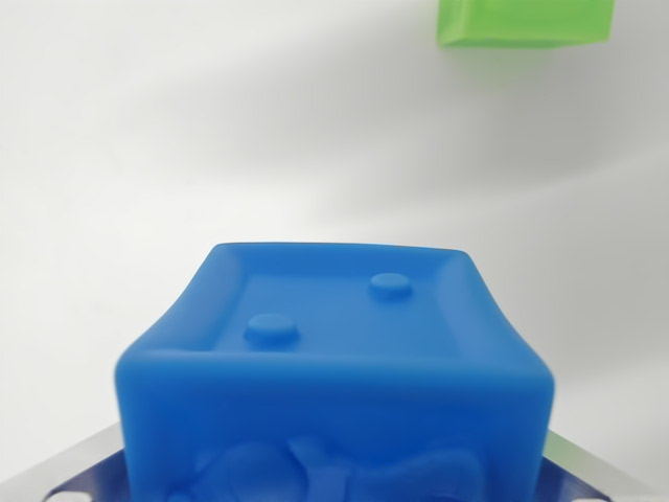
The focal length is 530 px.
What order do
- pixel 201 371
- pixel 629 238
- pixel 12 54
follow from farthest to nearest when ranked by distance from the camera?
pixel 629 238, pixel 12 54, pixel 201 371

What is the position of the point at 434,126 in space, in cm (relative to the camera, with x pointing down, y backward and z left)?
(-5.9, -24.7, -4.3)

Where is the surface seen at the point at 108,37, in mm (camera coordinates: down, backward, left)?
(-96, -238, 105)

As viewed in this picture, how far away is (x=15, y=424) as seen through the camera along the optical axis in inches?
11.71

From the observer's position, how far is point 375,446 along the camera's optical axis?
0.07 m

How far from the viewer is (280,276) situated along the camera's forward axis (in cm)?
10.0

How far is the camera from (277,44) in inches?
9.38

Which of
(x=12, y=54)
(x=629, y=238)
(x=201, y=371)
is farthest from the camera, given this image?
(x=629, y=238)

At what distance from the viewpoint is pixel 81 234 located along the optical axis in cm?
26.5

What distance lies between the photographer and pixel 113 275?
10.66 inches

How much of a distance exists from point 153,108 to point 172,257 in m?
0.07

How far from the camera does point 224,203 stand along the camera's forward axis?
259mm

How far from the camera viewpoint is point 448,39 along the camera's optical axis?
0.21m

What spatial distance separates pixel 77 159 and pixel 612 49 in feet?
0.82

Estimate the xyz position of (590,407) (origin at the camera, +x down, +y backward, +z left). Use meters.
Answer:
(0.084, -0.289, -0.134)

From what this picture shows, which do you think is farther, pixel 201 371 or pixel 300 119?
pixel 300 119

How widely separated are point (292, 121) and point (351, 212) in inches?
2.03

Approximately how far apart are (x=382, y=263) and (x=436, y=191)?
0.523 feet

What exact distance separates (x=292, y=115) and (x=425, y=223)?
82 mm

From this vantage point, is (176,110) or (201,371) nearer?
(201,371)

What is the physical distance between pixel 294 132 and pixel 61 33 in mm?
111

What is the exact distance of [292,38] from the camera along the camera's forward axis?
23.7 cm
